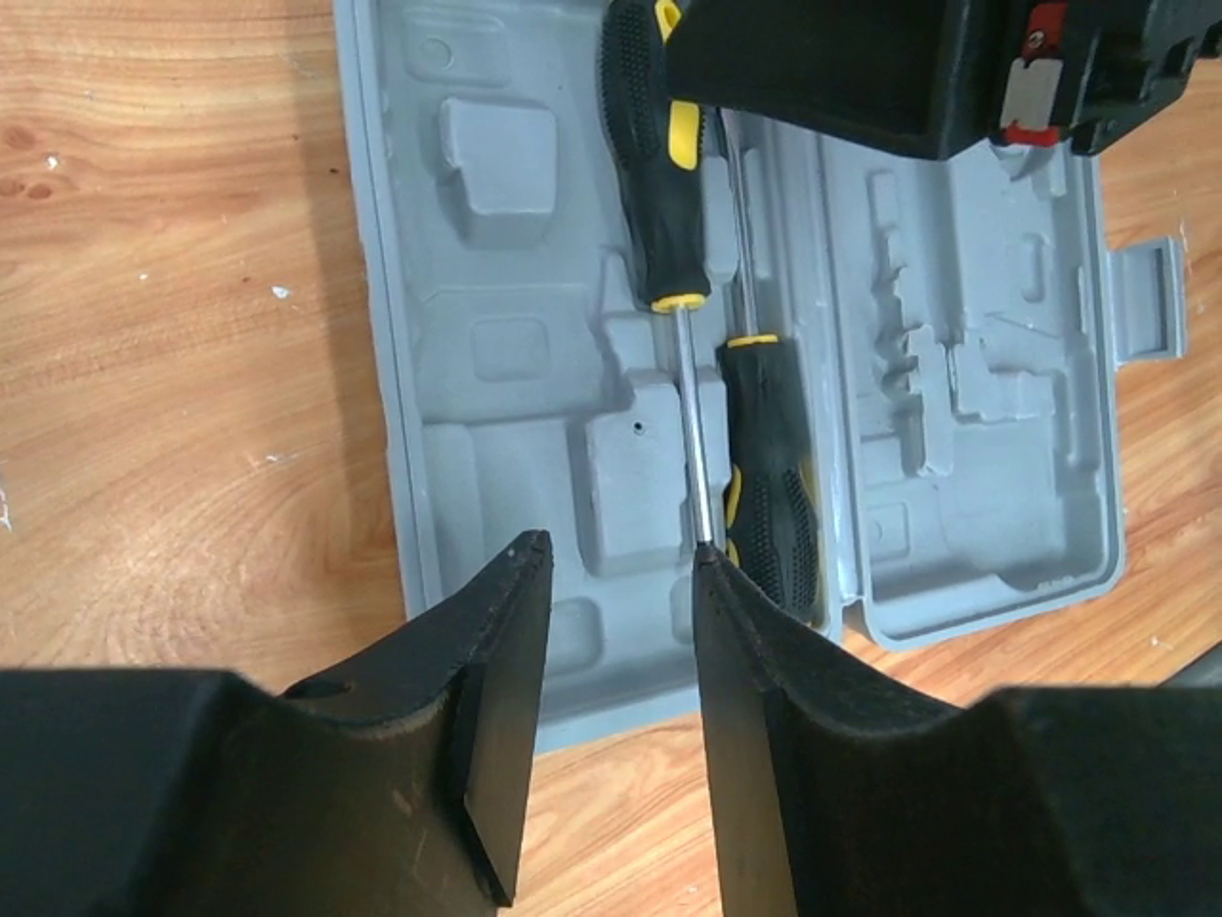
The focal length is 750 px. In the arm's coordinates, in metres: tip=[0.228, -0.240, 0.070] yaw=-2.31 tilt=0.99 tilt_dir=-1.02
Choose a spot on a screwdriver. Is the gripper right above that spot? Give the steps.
Screwdriver: pixel (770, 507)
Spot straight below the gripper: (535, 543)
Error right in the image ≈ 0.059 m
Error up in the image ≈ 0.011 m
Image right, in the arm's axes = (cos(yaw), sin(yaw)) = (cos(-2.31), sin(-2.31)) = (-0.674, -0.739)
Image up, in the arm's axes = (-sin(yaw), cos(yaw)) = (0.739, -0.674)
Move = error right × image right + error up × image up = 0.059 × (-0.674, -0.739) + 0.011 × (0.739, -0.674) = (-0.032, -0.051) m
Goal = tip + move = (0.228, -0.240) + (-0.032, -0.051) = (0.196, -0.291) m
Distance to move = √((-0.032)² + (-0.051)²) = 0.060 m
Lined up (within 0.02 m)? 0.060 ≥ 0.02, so no
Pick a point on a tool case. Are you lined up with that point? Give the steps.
Tool case: pixel (957, 304)
Spot straight below the gripper: (535, 543)
Error right in the image ≈ 0.135 m
Error up in the image ≈ 0.079 m
Image right, in the arm's axes = (cos(yaw), sin(yaw)) = (cos(-2.31), sin(-2.31)) = (-0.674, -0.739)
Image up, in the arm's axes = (-sin(yaw), cos(yaw)) = (0.739, -0.674)
Move = error right × image right + error up × image up = 0.135 × (-0.674, -0.739) + 0.079 × (0.739, -0.674) = (-0.033, -0.153) m
Goal = tip + move = (0.228, -0.240) + (-0.033, -0.153) = (0.195, -0.393) m
Distance to move = √((-0.033)² + (-0.153)²) = 0.157 m
Lined up (within 0.02 m)? 0.157 ≥ 0.02, so no
